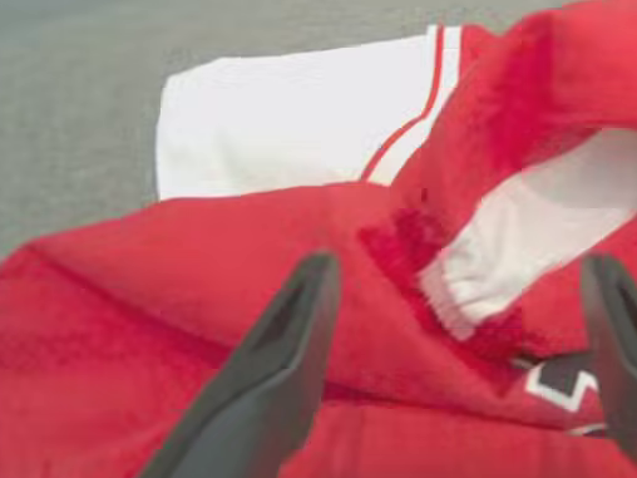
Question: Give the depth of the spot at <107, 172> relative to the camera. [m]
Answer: 0.249

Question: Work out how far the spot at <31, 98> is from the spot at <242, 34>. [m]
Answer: 0.090

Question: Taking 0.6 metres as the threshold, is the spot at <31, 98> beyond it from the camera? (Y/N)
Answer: N

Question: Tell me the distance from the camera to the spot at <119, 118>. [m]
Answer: 0.262

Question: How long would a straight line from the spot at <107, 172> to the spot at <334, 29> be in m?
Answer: 0.109

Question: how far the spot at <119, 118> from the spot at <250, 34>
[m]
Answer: 0.065

